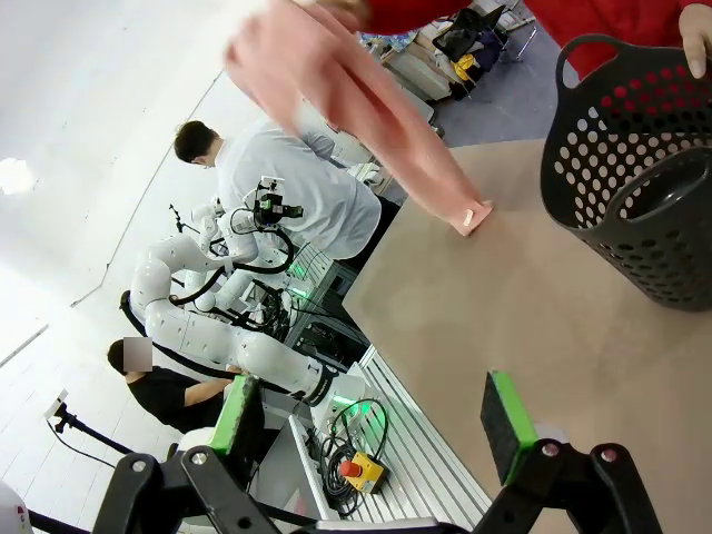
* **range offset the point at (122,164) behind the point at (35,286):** 0.5 meters
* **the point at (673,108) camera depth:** 0.3 meters
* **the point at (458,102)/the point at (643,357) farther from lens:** The point at (458,102)
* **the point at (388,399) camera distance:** 1.0 meters
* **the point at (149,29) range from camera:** 2.8 meters
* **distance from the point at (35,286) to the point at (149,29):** 2.5 meters
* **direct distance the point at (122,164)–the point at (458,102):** 3.4 meters
